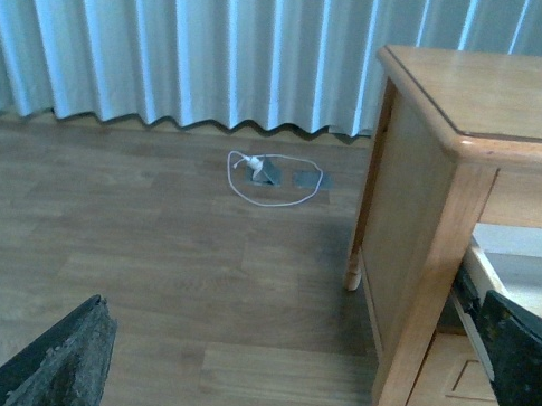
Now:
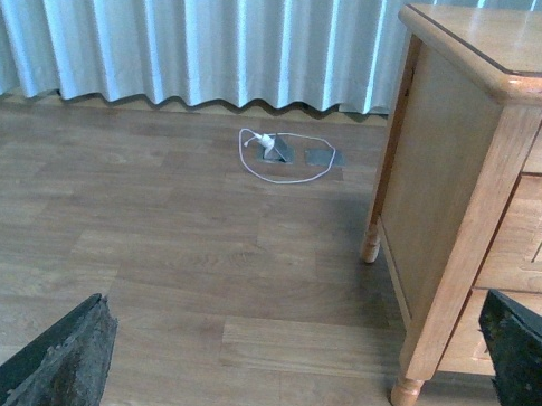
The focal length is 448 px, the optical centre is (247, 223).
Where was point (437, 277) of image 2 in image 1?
[403, 317]
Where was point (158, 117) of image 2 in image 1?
[150, 138]
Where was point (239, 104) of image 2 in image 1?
[230, 125]
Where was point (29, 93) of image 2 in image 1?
[23, 111]
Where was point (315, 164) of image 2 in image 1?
[302, 187]
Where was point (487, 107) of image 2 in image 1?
[445, 162]
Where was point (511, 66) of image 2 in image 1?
[465, 126]
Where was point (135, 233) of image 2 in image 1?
[122, 256]
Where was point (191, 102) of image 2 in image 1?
[183, 122]
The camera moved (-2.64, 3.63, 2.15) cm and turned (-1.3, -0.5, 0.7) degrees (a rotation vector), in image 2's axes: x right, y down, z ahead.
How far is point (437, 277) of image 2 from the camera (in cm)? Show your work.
Match in image 1: (403, 317)
Lens distortion: small
Corrected for the turn = (403, 317) rotated by (1.3, 0.5, -0.7) degrees = (408, 305)
Disparity in x = 408 - 437 = -29 px
Pixels from centre = 408 - 247 = 161 px
Depth = (focal length * move right - pixels from centre * move ahead) / disparity = (448 * (-2.64) - 161 * 2.15) / (-29) = (-1182.72 - 346.15) / (-29) = -1528.87 / (-29) = 52.7 cm
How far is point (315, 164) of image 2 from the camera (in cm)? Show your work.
Match in image 1: (302, 187)
Lens distortion: small
Corrected for the turn = (302, 187) rotated by (1.3, 0.5, -0.7) degrees = (306, 176)
Disparity in y = 176 - 164 = 12 px
Pixels from centre = 176 - 223 = -47 px
Depth = (focal length * move down - pixels from centre * move ahead) / disparity = (448 * 3.63 - (-47) * 2.15) / 12 = (1626.24 - (-101.05)) / 12 = 1727.29 / 12 = 143.9 cm
